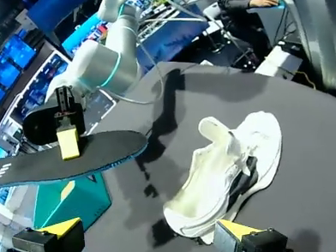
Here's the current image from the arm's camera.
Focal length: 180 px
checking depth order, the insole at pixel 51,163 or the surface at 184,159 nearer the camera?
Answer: insole at pixel 51,163
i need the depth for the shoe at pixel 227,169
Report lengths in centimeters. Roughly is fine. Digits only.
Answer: 24
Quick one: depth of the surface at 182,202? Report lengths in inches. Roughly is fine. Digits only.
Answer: 11
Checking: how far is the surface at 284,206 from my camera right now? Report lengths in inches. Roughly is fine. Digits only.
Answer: 10
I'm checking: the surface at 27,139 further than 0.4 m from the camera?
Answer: No
